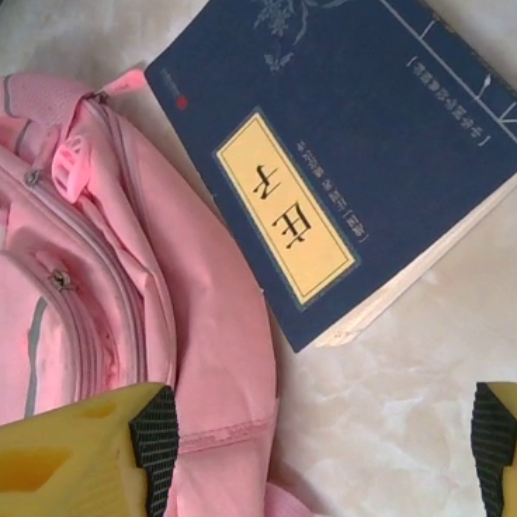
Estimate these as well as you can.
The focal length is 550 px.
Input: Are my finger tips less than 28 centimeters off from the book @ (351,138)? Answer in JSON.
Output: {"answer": true}
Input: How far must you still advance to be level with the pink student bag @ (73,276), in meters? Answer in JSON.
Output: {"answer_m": 0.189}
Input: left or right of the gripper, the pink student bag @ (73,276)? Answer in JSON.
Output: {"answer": "left"}
